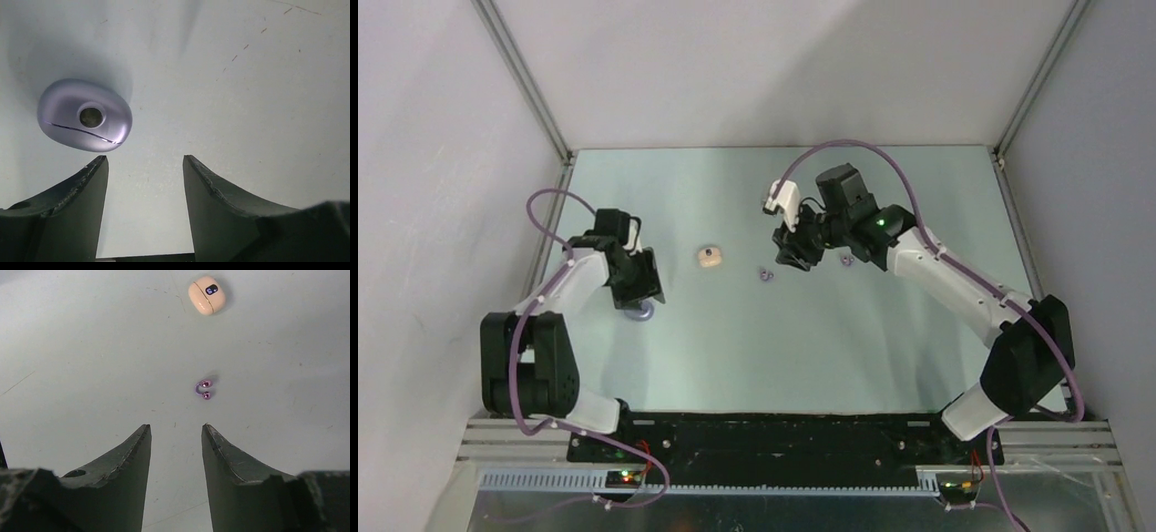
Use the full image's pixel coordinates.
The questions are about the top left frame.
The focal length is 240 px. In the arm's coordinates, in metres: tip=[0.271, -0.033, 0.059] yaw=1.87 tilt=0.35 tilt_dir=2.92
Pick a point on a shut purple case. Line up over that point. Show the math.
Shut purple case: pixel (84, 115)
Where the gripper would land: (134, 122)
Gap right in the picture ≈ -0.035 m
Gap up in the picture ≈ 0.023 m
Picture right, in the arm's axes = (cos(yaw), sin(yaw)) = (cos(1.87), sin(1.87)) = (-0.295, 0.956)
Picture up, in the arm's axes = (-sin(yaw), cos(yaw)) = (-0.956, -0.295)
Move = gap right × picture right + gap up × picture up = -0.035 × (-0.295, 0.956) + 0.023 × (-0.956, -0.295) = (-0.012, -0.040) m
Goal = tip + move = (0.271, -0.033) + (-0.012, -0.040) = (0.259, -0.073) m
Distance to move = √((-0.012)² + (-0.040)²) = 0.042 m
Already lined up (within 0.02 m)? 0.042 ≥ 0.02, so no
